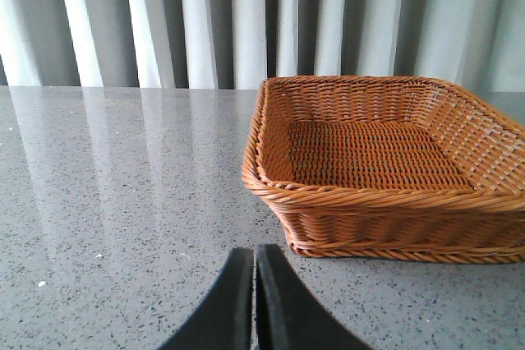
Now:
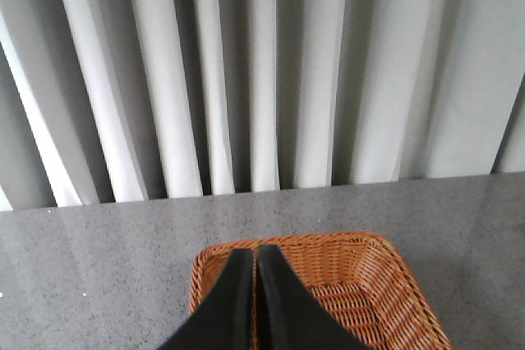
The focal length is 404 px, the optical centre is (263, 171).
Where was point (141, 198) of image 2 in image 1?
[212, 85]
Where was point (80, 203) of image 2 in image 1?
[159, 85]
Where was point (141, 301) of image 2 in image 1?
[210, 130]
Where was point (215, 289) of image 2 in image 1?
on the gripper
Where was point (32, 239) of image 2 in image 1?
[118, 99]
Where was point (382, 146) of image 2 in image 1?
[445, 47]
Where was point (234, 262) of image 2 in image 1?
on the gripper
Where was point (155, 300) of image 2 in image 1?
[222, 130]
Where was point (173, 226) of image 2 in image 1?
[240, 100]
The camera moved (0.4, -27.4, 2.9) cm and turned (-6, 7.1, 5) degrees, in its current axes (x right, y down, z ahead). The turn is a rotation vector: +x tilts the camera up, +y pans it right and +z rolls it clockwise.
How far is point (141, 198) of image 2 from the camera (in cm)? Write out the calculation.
In image 1: (212, 85)
Lens distortion: small
With the camera's turn undone = (212, 85) rotated by (6, -7.1, -5) degrees = (148, 44)
Disparity in y = 44 - 198 = -154 px
Pixels from centre = 44 - 171 = -127 px
Depth = (focal length * move down - pixels from centre * move ahead) / disparity = (404 * (-27.4) - (-127) * 2.9) / (-154) = (-11069.6 - (-368.3)) / (-154) = -10701.3 / (-154) = 69.5 cm
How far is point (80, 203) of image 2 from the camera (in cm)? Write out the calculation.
In image 1: (159, 85)
Lens distortion: small
With the camera's turn undone = (159, 85) rotated by (6, -7.1, -5) degrees = (90, 47)
Disparity in y = 47 - 203 = -156 px
Pixels from centre = 47 - 171 = -124 px
Depth = (focal length * move down - pixels from centre * move ahead) / disparity = (404 * (-27.4) - (-124) * 2.9) / (-156) = (-11069.6 - (-359.6)) / (-156) = -10710 / (-156) = 68.7 cm
